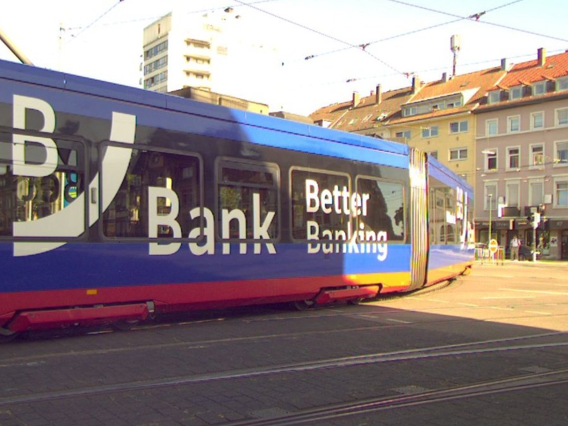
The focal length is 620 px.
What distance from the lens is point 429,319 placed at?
10.5 meters

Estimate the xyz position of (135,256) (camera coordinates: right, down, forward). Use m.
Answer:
(-2.00, 0.56, 8.17)

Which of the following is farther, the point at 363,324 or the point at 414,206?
the point at 414,206

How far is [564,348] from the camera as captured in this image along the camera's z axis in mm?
8355

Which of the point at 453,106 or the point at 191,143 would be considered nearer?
the point at 191,143

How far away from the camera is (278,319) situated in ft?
31.9

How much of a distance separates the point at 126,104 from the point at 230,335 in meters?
3.26

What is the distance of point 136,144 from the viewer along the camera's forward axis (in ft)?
27.0

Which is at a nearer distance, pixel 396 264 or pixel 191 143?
pixel 191 143

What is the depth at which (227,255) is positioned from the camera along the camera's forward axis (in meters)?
9.58

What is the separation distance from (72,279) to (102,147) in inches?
66.7

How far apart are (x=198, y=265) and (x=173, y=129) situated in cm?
197

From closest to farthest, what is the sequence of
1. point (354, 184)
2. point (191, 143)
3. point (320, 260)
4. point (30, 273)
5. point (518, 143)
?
point (30, 273) → point (191, 143) → point (320, 260) → point (354, 184) → point (518, 143)

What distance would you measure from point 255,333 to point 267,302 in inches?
144

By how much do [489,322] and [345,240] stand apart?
115 inches

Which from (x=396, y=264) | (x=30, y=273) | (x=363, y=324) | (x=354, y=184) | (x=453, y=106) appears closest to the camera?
(x=30, y=273)

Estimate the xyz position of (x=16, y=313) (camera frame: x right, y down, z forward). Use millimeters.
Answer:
(-3108, 1135, 6799)

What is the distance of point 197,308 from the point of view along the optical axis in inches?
422

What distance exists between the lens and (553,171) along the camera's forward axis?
62.3 m

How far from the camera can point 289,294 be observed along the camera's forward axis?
11.0 m

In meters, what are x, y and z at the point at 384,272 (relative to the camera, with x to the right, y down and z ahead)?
(1.98, 1.17, 13.30)

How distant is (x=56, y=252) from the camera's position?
7188mm

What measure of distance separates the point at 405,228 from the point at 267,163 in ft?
15.6
